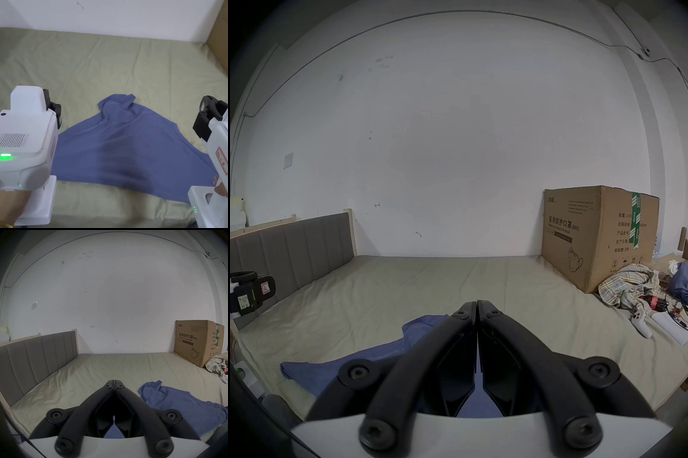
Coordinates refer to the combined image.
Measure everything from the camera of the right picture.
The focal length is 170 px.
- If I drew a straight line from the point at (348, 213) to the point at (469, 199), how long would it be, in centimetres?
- The distance is about 95.6 cm.
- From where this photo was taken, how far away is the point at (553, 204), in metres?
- 0.959 m from the camera.
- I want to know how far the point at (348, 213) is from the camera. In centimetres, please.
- 117.5 cm or so.
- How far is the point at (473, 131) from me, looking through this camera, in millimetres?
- I'd estimate 1052 mm.
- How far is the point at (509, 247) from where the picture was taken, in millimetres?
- Approximately 1182 mm.
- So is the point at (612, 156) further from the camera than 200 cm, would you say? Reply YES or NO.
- NO
